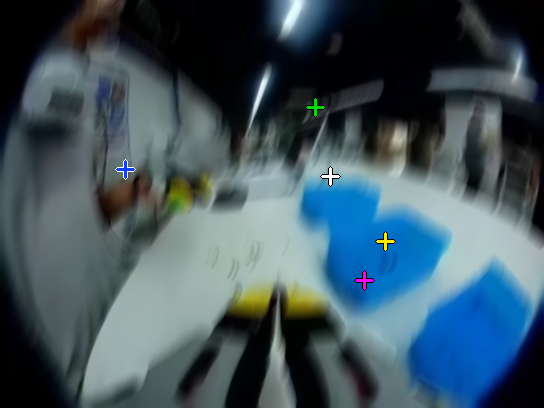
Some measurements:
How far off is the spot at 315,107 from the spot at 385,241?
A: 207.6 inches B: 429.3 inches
A
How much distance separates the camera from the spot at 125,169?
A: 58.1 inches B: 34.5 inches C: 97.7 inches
A
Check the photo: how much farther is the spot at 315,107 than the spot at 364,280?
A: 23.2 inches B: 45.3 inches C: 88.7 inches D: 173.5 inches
D
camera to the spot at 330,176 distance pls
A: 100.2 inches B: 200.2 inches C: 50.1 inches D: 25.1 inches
D
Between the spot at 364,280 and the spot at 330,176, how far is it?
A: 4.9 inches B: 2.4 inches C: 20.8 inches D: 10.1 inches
C
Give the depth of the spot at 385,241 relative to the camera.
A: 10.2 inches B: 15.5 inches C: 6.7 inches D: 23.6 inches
A
